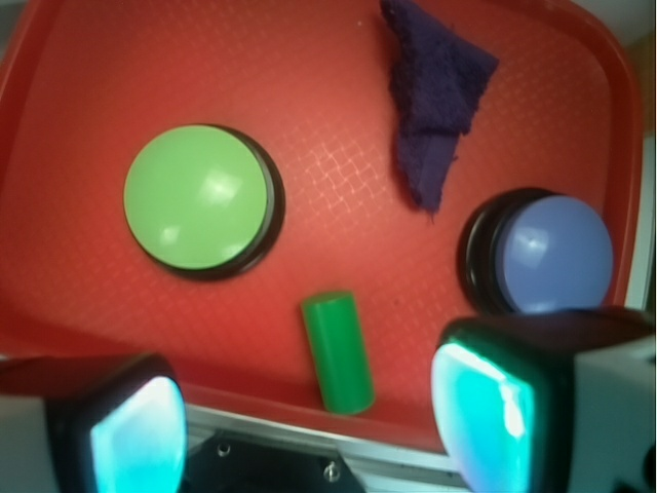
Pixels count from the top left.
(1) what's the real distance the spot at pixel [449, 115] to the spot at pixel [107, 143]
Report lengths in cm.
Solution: 20 cm
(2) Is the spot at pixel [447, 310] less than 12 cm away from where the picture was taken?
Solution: No
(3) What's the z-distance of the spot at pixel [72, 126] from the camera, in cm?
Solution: 20 cm
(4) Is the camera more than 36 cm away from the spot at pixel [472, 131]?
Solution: No
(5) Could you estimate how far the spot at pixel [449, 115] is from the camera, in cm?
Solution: 18 cm
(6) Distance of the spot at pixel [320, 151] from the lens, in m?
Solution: 0.20 m
